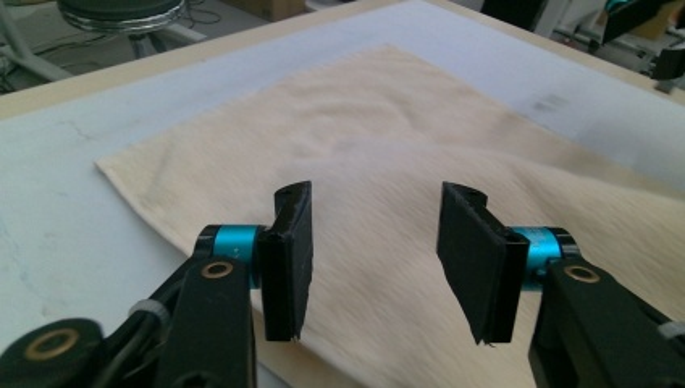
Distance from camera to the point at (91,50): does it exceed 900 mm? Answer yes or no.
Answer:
Yes
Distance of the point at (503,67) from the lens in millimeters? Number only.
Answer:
447
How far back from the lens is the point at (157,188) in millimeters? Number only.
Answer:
252
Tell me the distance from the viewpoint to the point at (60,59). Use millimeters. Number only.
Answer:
1534
